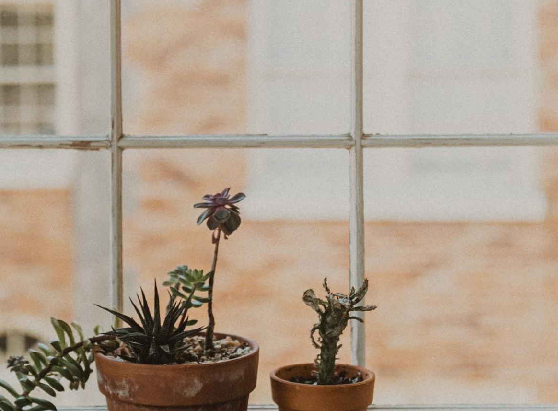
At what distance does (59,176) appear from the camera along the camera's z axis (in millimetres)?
4350

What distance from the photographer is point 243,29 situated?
4.44 meters

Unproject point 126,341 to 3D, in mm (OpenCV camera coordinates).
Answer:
(-211, 188, 1040)

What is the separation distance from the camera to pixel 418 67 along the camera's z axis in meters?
4.62

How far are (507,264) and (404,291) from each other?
656 millimetres

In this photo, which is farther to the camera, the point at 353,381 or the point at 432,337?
the point at 432,337

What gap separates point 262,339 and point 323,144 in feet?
9.82

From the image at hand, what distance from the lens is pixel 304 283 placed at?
4.37m

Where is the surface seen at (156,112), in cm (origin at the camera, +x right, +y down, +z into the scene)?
(-72, -54, 437)

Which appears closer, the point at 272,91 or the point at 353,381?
the point at 353,381

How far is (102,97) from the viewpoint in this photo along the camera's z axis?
15.0 feet

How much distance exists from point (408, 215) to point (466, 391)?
1041 millimetres

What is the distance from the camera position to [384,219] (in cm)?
442

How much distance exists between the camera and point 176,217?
419cm

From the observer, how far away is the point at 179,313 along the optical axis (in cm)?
107

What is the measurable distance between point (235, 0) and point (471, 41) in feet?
5.00

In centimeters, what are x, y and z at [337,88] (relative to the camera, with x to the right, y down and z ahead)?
(35, -71, 454)

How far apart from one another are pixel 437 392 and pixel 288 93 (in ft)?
6.30

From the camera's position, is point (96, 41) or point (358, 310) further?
point (96, 41)

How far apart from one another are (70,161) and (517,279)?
270 centimetres

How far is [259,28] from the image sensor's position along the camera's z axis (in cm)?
446
